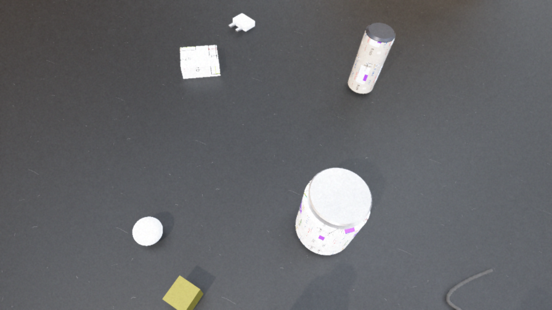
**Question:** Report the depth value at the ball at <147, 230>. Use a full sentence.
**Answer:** The ball at <147, 230> has a depth from the camera of 0.434m.

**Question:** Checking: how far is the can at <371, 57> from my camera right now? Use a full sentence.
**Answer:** The distance from the camera to the can at <371, 57> is 0.576m.

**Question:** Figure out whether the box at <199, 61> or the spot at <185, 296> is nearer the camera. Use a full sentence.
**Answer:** Of the box at <199, 61> and the spot at <185, 296>, the one nearer the lens is the spot at <185, 296>.

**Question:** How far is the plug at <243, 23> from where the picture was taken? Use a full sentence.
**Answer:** In camera coordinates, the plug at <243, 23> has a depth of 0.737m.

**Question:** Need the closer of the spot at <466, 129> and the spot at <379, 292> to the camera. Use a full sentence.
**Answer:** Depth-wise, of the spot at <466, 129> and the spot at <379, 292>, the nearer is the spot at <379, 292>.

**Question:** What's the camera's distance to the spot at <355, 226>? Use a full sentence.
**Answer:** Relative to the camera, the spot at <355, 226> sits at a depth of 0.390m.

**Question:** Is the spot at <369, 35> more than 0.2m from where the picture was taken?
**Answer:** Yes.

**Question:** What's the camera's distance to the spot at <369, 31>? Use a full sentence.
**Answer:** The distance between the lens and the spot at <369, 31> is 0.554m.

